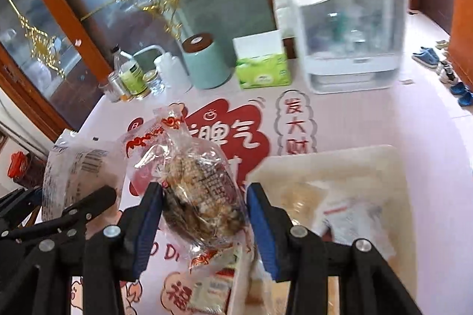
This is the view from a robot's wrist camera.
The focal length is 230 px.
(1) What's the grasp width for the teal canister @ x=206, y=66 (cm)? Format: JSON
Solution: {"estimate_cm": 10.4}
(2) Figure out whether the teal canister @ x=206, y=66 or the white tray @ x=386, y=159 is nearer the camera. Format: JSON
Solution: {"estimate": "white tray"}
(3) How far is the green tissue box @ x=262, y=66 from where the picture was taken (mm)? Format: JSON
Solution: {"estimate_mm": 522}
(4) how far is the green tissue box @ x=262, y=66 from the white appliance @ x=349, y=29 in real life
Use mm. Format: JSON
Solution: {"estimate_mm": 229}
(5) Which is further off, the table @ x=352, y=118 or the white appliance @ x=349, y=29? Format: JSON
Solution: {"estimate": "table"}
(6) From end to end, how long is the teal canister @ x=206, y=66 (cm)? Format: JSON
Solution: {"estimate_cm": 16.0}
